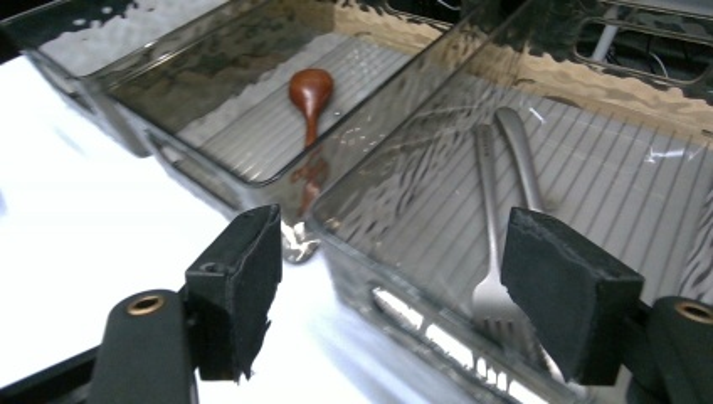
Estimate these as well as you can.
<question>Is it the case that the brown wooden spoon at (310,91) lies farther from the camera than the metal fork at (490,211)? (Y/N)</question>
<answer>Y</answer>
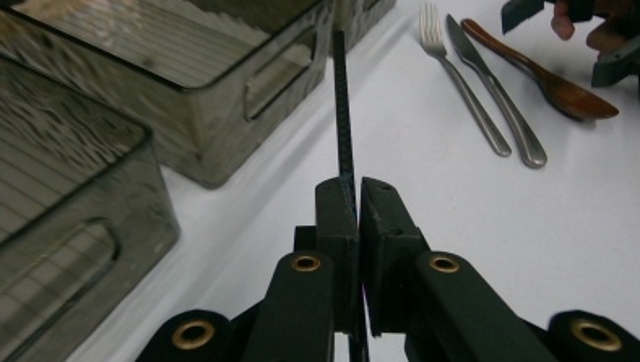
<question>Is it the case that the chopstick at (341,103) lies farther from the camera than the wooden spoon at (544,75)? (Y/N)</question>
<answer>N</answer>
